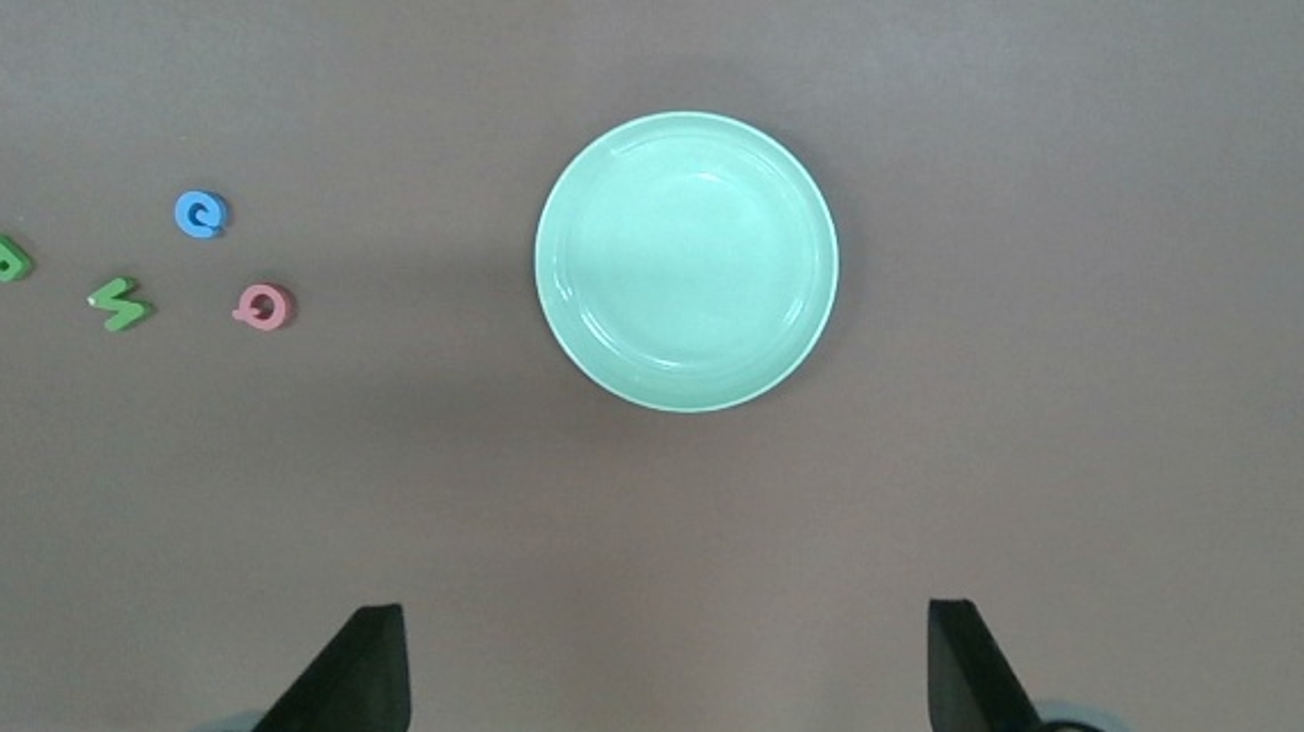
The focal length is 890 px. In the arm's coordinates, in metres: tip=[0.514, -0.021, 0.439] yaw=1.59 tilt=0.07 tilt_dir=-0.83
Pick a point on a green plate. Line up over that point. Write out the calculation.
Green plate: pixel (687, 236)
Going straight down, the gripper lands at: (737, 277)
Offset right in the image ≈ -0.033 m
Offset up in the image ≈ 0.029 m
Image right, in the arm's axes = (cos(yaw), sin(yaw)) = (cos(1.59), sin(1.59)) = (-0.019, 1.000)
Image up, in the arm's axes = (-sin(yaw), cos(yaw)) = (-1.000, -0.019)
Move = offset right × image right + offset up × image up = -0.033 × (-0.019, 1.000) + 0.029 × (-1.000, -0.019) = (-0.028, -0.034) m
Target = tip + move = (0.514, -0.021) + (-0.028, -0.034) = (0.486, -0.055) m
Distance to move = √((-0.028)² + (-0.034)²) = 0.044 m
Lined up before the move (within 0.02 m)? 0.044 ≥ 0.02, so no
